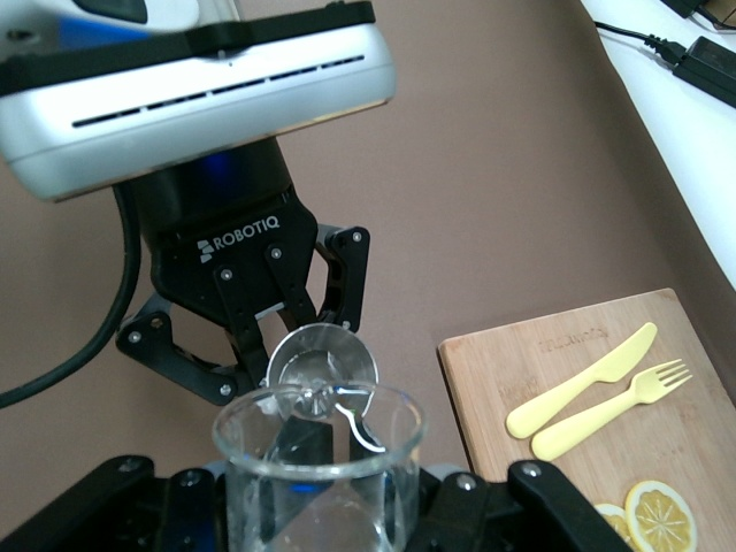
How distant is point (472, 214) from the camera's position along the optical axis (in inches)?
17.69

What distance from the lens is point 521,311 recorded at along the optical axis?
415 mm

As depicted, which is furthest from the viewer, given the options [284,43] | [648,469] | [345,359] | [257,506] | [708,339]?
[708,339]

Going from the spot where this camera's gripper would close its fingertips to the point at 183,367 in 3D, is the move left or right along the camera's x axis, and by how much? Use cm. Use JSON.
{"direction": "left", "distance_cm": 7.3}

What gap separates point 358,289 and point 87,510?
6.32 inches

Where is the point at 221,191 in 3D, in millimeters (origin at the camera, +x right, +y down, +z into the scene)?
(-60, -35, 178)

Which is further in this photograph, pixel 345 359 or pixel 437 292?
pixel 437 292

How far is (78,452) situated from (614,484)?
1.370 ft

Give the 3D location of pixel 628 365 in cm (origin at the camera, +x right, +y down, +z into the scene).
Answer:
(22.4, 7.6, 38.4)

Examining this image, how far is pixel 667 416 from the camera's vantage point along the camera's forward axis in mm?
375

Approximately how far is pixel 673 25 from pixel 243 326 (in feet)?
2.34

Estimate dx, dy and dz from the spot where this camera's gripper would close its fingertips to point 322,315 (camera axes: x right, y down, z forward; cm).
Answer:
(-1.5, -4.0, 7.3)

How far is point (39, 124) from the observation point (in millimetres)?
103

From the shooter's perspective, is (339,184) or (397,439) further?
(339,184)

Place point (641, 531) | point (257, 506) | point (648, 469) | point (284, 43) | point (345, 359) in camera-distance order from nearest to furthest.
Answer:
point (257, 506) < point (284, 43) < point (345, 359) < point (641, 531) < point (648, 469)

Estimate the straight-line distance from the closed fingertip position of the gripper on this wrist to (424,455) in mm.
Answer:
221

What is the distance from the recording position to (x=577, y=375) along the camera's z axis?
0.38 metres

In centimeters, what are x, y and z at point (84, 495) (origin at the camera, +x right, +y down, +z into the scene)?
(-5.9, 4.5, 9.1)

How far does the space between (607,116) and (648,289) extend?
0.708 feet

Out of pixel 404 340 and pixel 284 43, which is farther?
pixel 404 340

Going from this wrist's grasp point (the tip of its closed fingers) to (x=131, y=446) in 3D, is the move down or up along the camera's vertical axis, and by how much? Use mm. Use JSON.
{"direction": "down", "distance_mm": 71}

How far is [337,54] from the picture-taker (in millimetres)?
130

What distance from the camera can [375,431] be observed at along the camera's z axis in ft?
0.46

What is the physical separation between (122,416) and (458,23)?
22.08 inches

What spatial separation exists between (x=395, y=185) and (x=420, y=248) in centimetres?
7.4

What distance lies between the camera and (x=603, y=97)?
52.8 centimetres

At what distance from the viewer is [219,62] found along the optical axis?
11.9 centimetres
